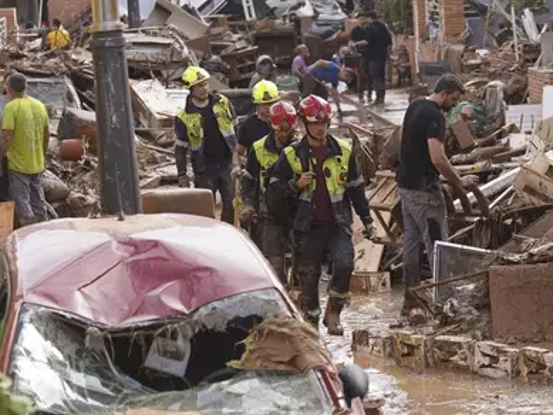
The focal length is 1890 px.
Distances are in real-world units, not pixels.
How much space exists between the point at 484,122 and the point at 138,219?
612 inches

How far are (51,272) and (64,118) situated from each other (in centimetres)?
1461

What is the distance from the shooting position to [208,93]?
668 inches

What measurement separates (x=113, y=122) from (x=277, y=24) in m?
32.9

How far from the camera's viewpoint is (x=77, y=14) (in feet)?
188

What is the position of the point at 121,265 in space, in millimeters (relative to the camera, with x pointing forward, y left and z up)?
(8062, 659, -245)

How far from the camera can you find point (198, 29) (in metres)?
41.3

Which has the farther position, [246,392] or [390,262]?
[390,262]

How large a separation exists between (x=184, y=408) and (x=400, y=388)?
442 cm

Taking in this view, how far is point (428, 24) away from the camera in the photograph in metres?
39.7

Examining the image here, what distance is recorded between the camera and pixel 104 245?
27.0ft

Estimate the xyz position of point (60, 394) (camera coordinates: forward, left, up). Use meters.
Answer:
(7.45, 0.85, -0.73)

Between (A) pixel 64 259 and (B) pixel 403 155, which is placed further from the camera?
(B) pixel 403 155

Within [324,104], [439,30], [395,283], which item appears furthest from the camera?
[439,30]

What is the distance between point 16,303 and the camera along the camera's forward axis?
7.78 m

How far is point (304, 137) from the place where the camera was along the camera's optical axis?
12876mm

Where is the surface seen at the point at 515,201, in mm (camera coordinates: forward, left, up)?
(15434, -1955, 52)

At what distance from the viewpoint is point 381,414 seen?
10741 millimetres

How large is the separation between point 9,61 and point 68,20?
30820mm

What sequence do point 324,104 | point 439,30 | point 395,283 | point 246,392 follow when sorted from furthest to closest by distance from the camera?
1. point 439,30
2. point 395,283
3. point 324,104
4. point 246,392

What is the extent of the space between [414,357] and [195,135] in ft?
16.3

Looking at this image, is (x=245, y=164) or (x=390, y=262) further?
(x=390, y=262)

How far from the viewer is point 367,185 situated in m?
19.0
